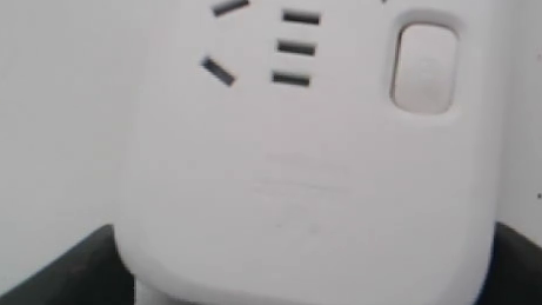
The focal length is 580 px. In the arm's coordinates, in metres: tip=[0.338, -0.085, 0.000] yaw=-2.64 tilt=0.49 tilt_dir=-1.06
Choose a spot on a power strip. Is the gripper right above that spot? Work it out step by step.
Power strip: at (312, 171)
Going straight down, the gripper lands at: (306, 288)
Offset right in the image ≈ 0.001 m
Offset up in the image ≈ 0.023 m
Image right, in the arm's axes = (cos(yaw), sin(yaw)) = (cos(-2.64), sin(-2.64)) = (-0.877, -0.481)
Image up, in the arm's axes = (-sin(yaw), cos(yaw)) = (0.481, -0.877)
Move = offset right · image right + offset up · image up = 0.001 · (-0.877, -0.481) + 0.023 · (0.481, -0.877) = (0.010, -0.021) m
New position = tip + move = (0.338, -0.085) + (0.010, -0.021) = (0.348, -0.106) m
Distance to move = √(0.010² + (-0.021)²) = 0.023 m
Lined up (within 0.02 m)? 0.023 ≥ 0.02, so no
